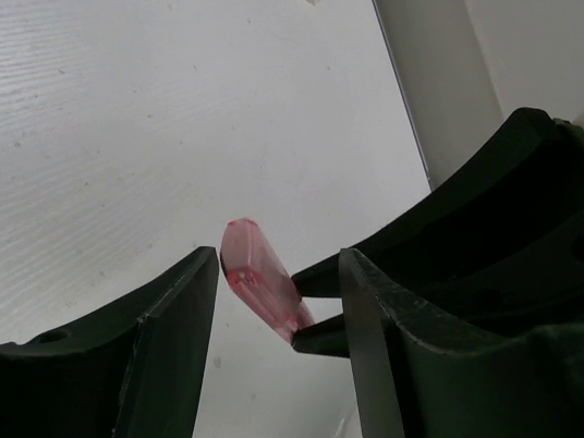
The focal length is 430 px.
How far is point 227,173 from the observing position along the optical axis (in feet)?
1.073

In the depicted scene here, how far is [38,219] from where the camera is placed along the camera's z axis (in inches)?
8.61

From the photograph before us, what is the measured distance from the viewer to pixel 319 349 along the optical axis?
0.570 ft

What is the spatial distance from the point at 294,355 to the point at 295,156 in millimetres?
178

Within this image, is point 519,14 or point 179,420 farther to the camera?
point 519,14

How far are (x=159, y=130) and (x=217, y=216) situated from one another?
0.074m

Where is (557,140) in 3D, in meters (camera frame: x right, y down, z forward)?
(0.088, -0.026, 0.139)

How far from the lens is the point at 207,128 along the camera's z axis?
0.315 meters

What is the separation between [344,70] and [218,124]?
229 mm

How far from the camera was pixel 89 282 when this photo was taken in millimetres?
236

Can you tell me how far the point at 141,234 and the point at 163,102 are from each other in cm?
9.2

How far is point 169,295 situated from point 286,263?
0.898 ft

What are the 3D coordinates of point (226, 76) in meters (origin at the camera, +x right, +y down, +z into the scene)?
(-0.053, -0.113, 0.337)

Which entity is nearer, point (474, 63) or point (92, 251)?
point (92, 251)

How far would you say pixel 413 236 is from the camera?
0.547 feet

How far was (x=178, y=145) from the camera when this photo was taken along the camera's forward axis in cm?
29.3

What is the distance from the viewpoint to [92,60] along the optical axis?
249 mm

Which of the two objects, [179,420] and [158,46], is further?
[158,46]

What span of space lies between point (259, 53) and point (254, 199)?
13.3 centimetres

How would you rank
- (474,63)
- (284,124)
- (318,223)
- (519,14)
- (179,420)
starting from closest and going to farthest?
(179,420), (284,124), (318,223), (519,14), (474,63)

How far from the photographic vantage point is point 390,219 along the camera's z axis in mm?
546

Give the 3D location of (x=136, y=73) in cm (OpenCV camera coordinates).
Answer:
(-10.0, -9.4, 27.3)

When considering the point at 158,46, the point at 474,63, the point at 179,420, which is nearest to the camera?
the point at 179,420
